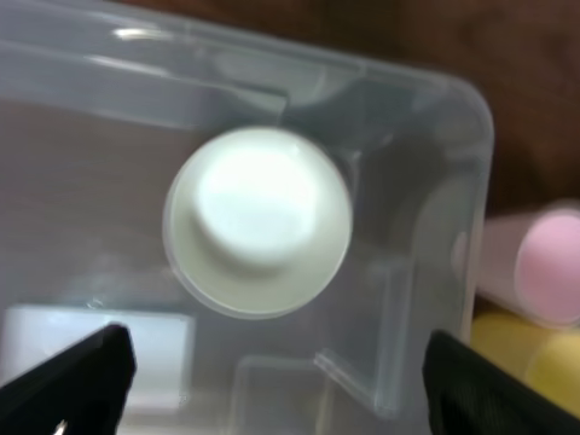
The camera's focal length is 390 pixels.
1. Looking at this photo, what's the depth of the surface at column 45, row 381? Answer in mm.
68 mm.
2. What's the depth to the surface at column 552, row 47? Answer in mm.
373 mm.
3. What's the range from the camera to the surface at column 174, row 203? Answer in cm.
25.1 cm.
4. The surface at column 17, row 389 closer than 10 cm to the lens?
Yes.
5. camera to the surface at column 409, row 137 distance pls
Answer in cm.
24.8 cm.
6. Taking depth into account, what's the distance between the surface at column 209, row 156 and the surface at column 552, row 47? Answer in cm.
34.3 cm.
